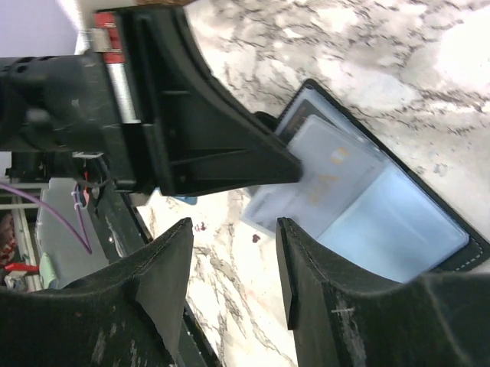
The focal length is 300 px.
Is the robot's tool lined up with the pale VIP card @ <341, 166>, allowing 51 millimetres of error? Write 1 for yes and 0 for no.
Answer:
0
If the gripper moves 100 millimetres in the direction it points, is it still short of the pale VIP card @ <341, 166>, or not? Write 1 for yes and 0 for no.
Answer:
0
